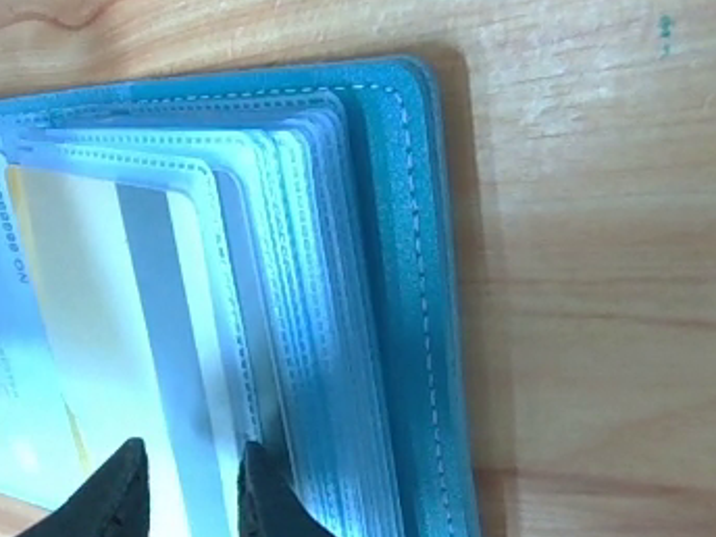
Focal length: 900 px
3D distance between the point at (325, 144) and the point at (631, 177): 3.8 cm
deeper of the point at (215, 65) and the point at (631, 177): the point at (215, 65)
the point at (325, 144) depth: 12.1 cm
